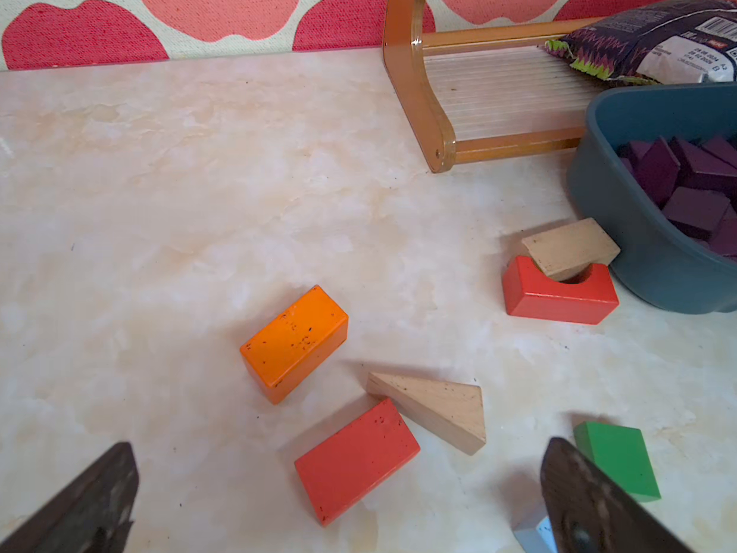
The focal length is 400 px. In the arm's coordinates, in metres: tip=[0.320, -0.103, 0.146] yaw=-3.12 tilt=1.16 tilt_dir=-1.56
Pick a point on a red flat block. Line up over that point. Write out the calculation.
Red flat block: at (356, 460)
Where the gripper would land: (331, 520)
Error right in the image ≈ 0.013 m
Error up in the image ≈ 0.024 m
Image right, in the arm's axes = (cos(yaw), sin(yaw)) = (cos(-3.12), sin(-3.12)) = (-1.000, -0.022)
Image up, in the arm's axes = (-sin(yaw), cos(yaw)) = (0.022, -1.000)
Move = error right × image right + error up × image up = 0.013 × (-1.000, -0.022) + 0.024 × (0.022, -1.000) = (-0.012, -0.024) m
Goal = tip + move = (0.320, -0.103) + (-0.012, -0.024) = (0.308, -0.127) m
Distance to move = √((-0.012)² + (-0.024)²) = 0.027 m
Lined up before the move (within 0.02 m)? 0.027 ≥ 0.02, so no
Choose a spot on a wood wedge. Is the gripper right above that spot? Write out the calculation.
Wood wedge: at (435, 408)
Where the gripper would land: (331, 520)
Error right in the image ≈ 0.054 m
Error up in the image ≈ 0.044 m
Image right, in the arm's axes = (cos(yaw), sin(yaw)) = (cos(-3.12), sin(-3.12)) = (-1.000, -0.022)
Image up, in the arm's axes = (-sin(yaw), cos(yaw)) = (0.022, -1.000)
Move = error right × image right + error up × image up = 0.054 × (-1.000, -0.022) + 0.044 × (0.022, -1.000) = (-0.053, -0.045) m
Goal = tip + move = (0.320, -0.103) + (-0.053, -0.045) = (0.267, -0.148) m
Distance to move = √((-0.053)² + (-0.045)²) = 0.070 m
Lined up (within 0.02 m)? 0.070 ≥ 0.02, so no
